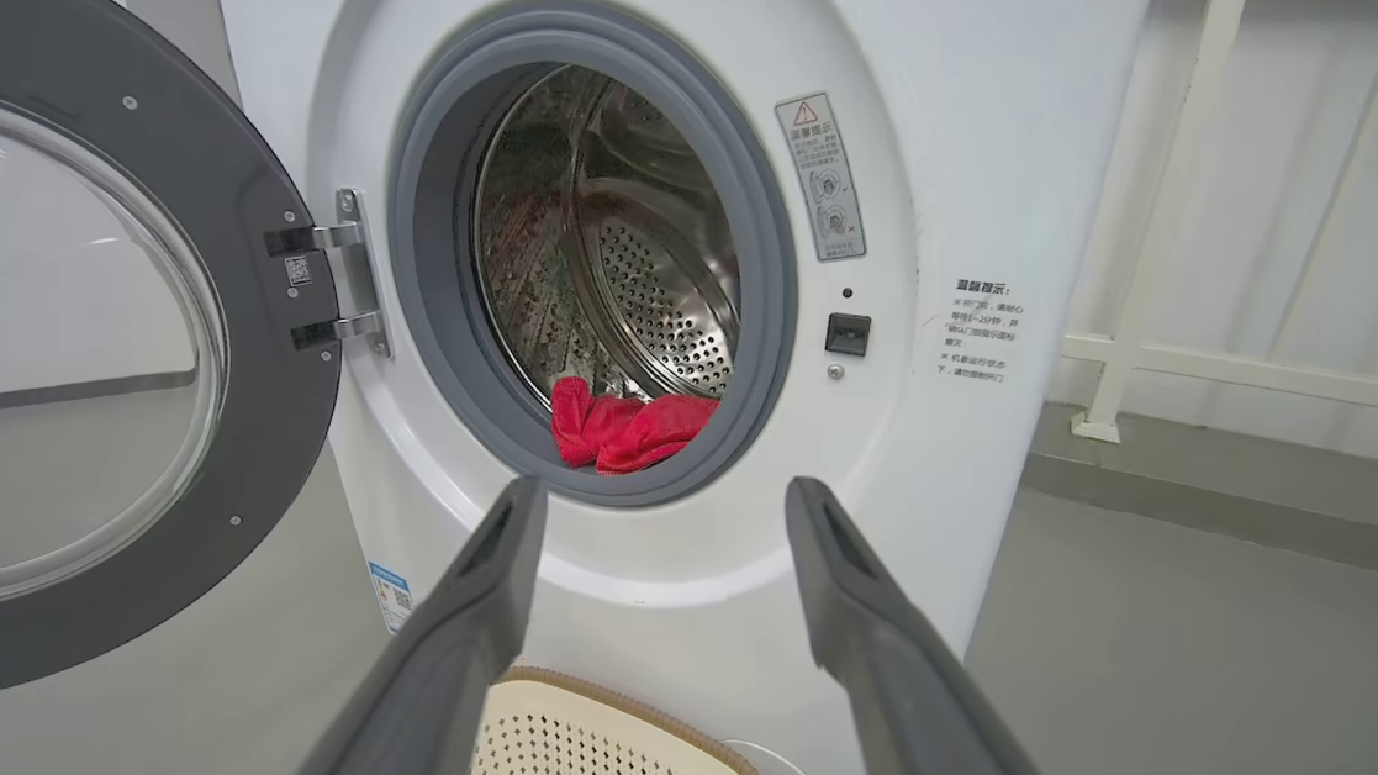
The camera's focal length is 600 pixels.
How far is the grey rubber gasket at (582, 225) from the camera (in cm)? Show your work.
True size ≈ 32.8 cm
Edge pixels: (509, 5), (673, 497)
Size in pixels = sqrt((673 - 509)^2 + (497 - 5)^2) = 519 px
Distance = focal length * true size / size in pixels = 600 * 32.8 / 519 = 37.9 cm
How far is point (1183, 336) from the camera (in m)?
1.052
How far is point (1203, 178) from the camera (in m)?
0.964
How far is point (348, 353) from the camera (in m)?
0.540
